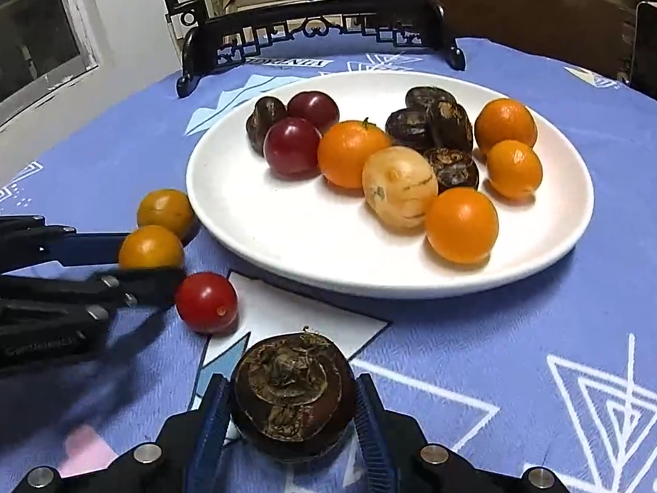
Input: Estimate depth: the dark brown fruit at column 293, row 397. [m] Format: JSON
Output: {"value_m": 0.106}
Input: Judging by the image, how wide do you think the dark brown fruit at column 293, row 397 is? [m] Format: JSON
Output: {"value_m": 0.038}
